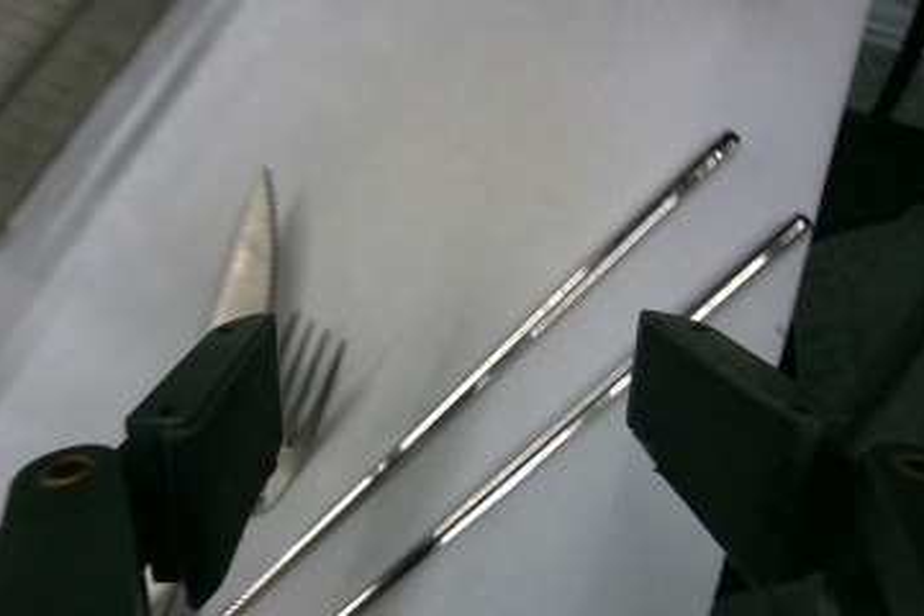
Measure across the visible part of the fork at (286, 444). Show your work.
Physical span: about 5.5 cm
Edges: (271, 508), (315, 331)
Apparent span = sqrt((315 - 271)^2 + (508 - 331)^2) = 182 px
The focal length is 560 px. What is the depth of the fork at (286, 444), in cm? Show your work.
Depth = focal length * physical span / apparent span = 560 * 5.5 / 182 = 16.9 cm
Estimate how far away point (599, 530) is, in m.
0.16
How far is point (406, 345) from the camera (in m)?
0.18
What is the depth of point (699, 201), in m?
0.19
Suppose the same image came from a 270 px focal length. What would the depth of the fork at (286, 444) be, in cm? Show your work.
Depth = focal length * physical span / apparent span = 270 * 5.5 / 182 = 8.2 cm
